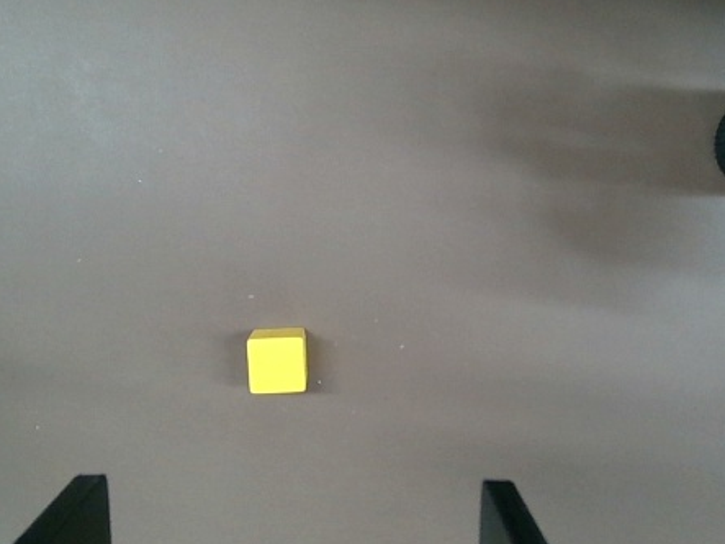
### How far is the surface at (x=583, y=15) from where the picture was taken?
about 586 millimetres

### I'd like the distance from the camera to the surface at (x=724, y=343).
about 619 millimetres

### does the camera sit more than 200 millimetres from the surface at (x=208, y=154)
yes

### Can you see whether the surface at (x=503, y=534) or the surface at (x=23, y=512) is farther from the camera?
the surface at (x=23, y=512)

### How far is the surface at (x=23, y=512) away from the surface at (x=175, y=194)?
about 351 millimetres

### camera to the surface at (x=175, y=194) distance pls
about 591 millimetres

